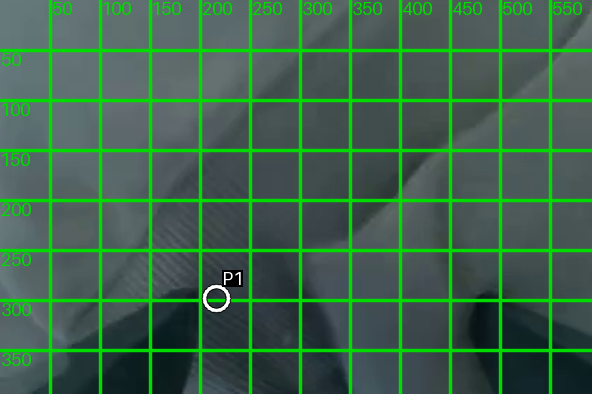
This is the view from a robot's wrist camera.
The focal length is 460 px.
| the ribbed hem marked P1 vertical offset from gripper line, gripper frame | up 5 millimetres |
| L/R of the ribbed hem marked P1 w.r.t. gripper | left |
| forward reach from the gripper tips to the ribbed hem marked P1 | 5 millimetres |
